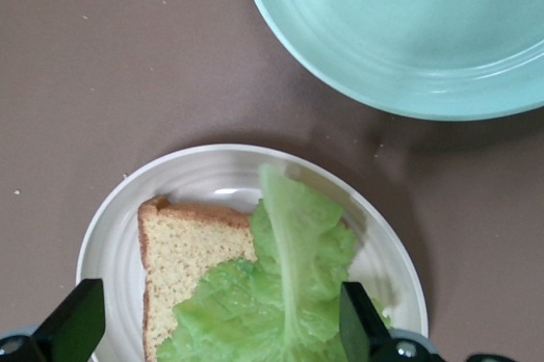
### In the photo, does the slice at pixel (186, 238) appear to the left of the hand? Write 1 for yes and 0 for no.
1

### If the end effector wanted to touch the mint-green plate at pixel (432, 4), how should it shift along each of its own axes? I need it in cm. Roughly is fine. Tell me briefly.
Shift 10 cm right, 12 cm up and 4 cm forward.

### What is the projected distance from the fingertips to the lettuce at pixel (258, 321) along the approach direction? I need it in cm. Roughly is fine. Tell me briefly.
4 cm from the fingertips.

